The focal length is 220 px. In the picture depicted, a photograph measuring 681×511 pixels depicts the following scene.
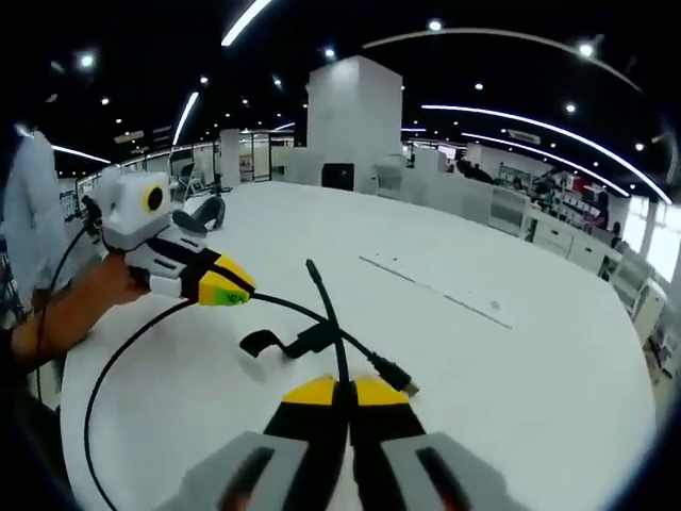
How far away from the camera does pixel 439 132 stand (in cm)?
504.2

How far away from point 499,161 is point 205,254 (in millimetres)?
6547

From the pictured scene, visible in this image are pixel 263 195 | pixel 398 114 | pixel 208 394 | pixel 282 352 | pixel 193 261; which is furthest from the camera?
pixel 398 114

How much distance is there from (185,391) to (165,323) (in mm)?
123

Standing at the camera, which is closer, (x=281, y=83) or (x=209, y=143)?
(x=281, y=83)

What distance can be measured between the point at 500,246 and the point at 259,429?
26.60 inches

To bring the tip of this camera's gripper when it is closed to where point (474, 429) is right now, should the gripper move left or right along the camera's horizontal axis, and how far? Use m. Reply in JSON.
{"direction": "right", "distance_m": 0.098}

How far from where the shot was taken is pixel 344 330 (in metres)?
0.24

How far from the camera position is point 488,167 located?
4547mm

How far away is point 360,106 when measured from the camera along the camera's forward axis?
7.227ft

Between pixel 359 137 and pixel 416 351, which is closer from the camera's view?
pixel 416 351

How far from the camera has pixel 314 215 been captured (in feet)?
2.21

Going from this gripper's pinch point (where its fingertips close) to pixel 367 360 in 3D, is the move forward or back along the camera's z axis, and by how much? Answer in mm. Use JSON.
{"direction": "forward", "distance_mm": 78}

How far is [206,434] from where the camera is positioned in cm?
11.8

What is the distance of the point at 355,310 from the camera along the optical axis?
27.5 cm

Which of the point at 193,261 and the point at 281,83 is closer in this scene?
the point at 193,261

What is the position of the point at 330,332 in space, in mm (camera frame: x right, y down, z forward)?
(-13, 66, 236)

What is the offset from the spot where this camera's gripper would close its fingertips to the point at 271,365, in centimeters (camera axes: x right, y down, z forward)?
(-7.9, 3.4, 6.5)

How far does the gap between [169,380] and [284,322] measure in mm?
150

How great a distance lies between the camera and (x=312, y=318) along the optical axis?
25.8cm

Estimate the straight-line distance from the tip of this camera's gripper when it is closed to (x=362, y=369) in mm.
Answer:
77

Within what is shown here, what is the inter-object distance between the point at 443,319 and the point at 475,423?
143 millimetres

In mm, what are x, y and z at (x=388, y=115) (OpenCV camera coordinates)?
(650, -2190, 2548)

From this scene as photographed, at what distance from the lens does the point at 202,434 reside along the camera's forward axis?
0.12 meters

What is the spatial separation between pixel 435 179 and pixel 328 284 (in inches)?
34.59

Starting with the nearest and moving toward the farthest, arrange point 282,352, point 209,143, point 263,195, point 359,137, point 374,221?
point 282,352
point 374,221
point 263,195
point 359,137
point 209,143

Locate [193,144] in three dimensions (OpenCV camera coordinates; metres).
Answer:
(-4.298, -3.663, 4.612)
